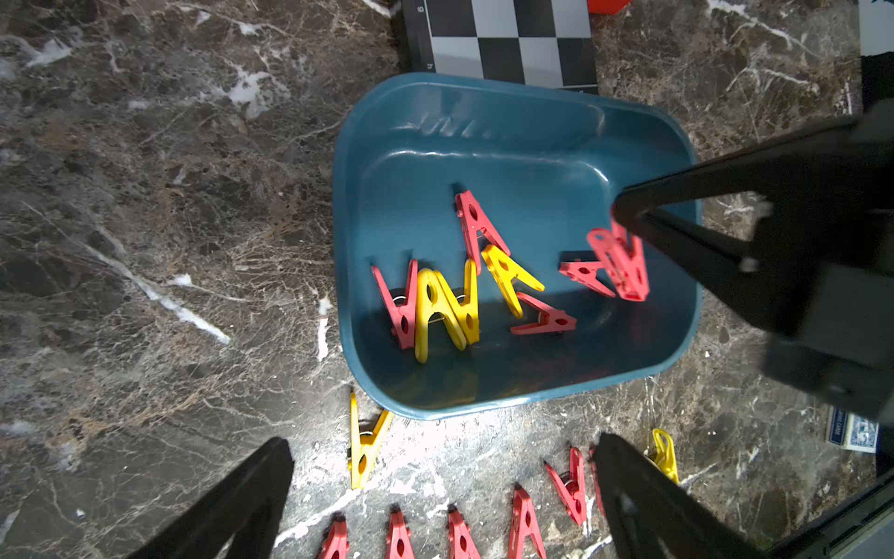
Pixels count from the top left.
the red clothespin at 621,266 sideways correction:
10.5 centimeters right.
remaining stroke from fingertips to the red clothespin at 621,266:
9.9 centimeters.
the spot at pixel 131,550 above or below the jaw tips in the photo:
Below.
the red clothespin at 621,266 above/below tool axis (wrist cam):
0.9 centimeters up.
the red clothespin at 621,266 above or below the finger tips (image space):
Above.
